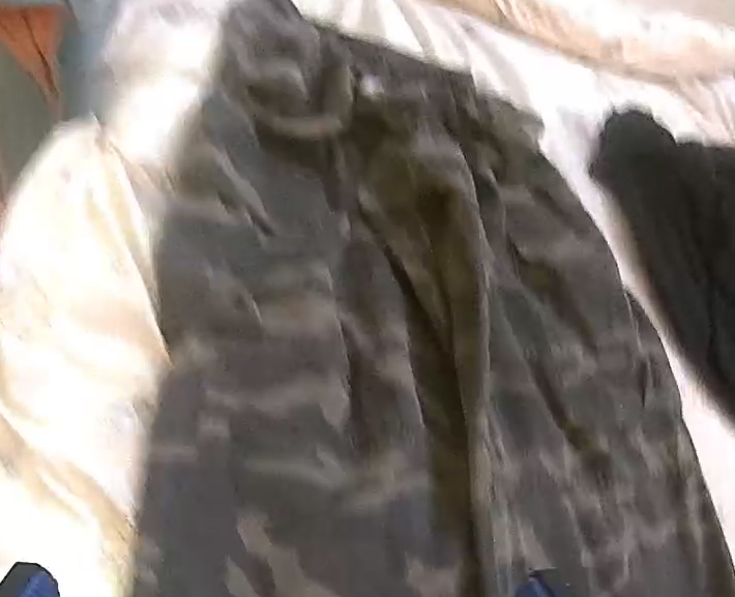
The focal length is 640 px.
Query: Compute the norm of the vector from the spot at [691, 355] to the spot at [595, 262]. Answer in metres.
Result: around 0.127 m
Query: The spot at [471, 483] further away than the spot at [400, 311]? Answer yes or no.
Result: no
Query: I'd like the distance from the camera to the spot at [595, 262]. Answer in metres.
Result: around 0.580 m
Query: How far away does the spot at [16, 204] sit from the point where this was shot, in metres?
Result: around 0.386 m
